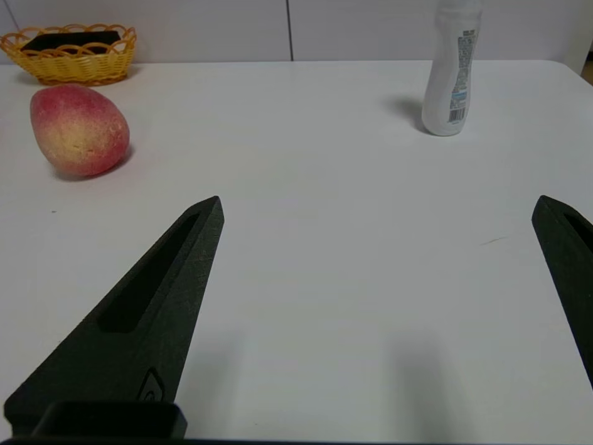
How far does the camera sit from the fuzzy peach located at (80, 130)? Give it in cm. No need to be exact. 36 centimeters
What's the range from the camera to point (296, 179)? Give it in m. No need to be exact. 0.37 meters
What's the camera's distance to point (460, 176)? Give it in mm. 354 millimeters
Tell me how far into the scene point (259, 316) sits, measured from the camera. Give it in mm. 257 millimeters
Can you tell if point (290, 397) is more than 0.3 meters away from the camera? no
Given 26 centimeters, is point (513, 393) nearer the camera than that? yes
